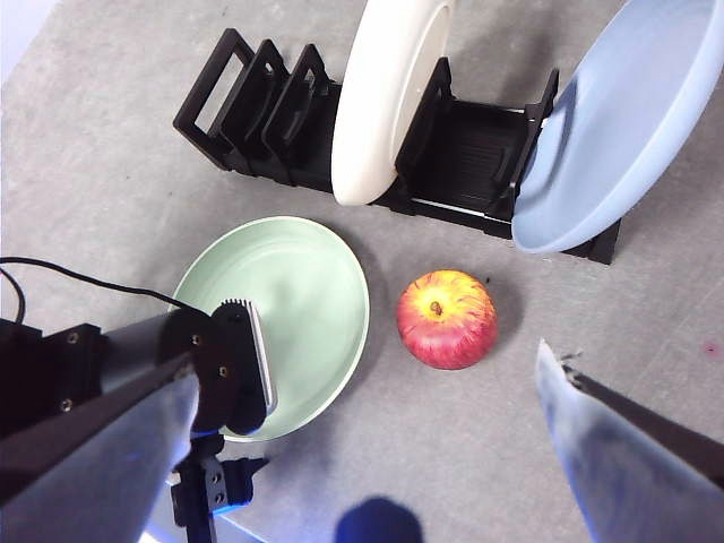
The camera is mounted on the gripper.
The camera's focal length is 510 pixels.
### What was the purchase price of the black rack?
The price of the rack cannot be determined from the photo.

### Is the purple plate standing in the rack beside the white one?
No, that plate is light blue.

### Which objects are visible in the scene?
An apple, three plates, a black rack and parts of a gripper.

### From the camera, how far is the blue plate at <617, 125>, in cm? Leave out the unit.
34.9

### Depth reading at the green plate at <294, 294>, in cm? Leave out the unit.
47.2

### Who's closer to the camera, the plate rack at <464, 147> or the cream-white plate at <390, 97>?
cream-white plate

